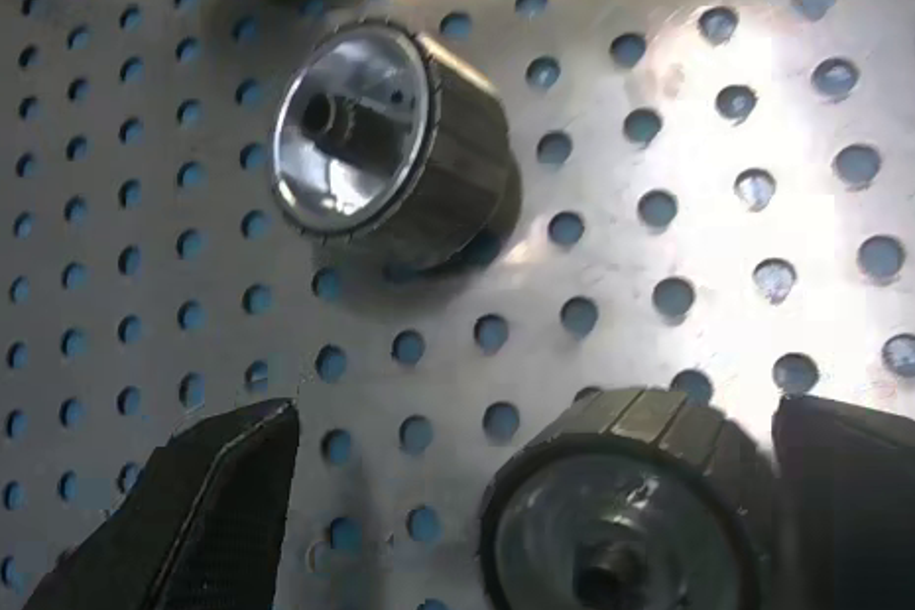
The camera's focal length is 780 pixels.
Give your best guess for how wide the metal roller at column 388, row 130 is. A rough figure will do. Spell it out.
forty-one millimetres
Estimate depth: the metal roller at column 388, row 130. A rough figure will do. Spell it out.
one hundred twenty-two millimetres
